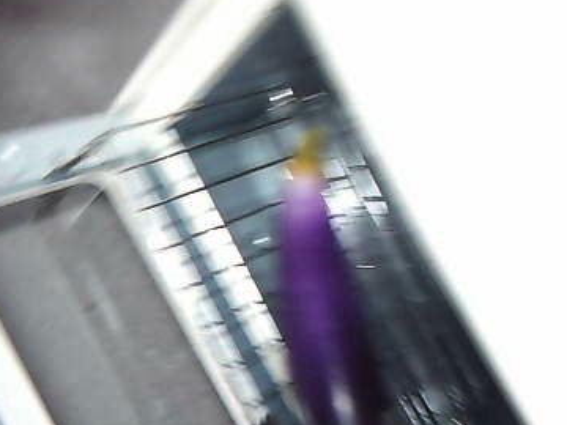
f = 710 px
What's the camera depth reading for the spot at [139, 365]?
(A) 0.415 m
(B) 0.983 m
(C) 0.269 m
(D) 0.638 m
(A) 0.415 m
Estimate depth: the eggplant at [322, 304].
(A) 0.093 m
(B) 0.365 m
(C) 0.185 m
(B) 0.365 m
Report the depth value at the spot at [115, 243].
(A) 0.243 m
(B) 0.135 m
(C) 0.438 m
(C) 0.438 m
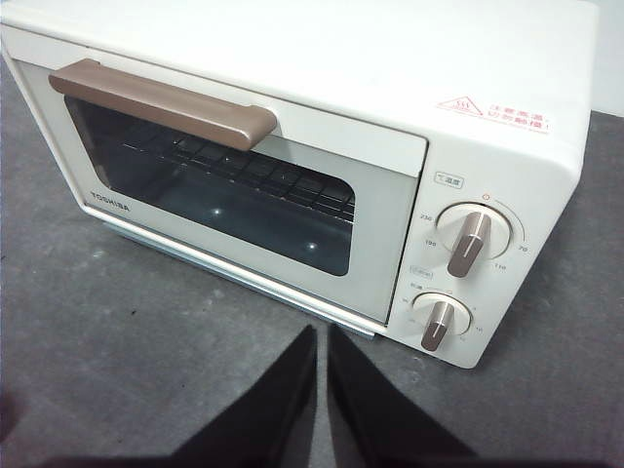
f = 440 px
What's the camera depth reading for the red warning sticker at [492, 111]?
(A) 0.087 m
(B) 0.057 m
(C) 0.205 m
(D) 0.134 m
(C) 0.205 m
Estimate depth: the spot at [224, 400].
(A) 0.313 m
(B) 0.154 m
(A) 0.313 m
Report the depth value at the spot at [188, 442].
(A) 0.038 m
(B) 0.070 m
(B) 0.070 m
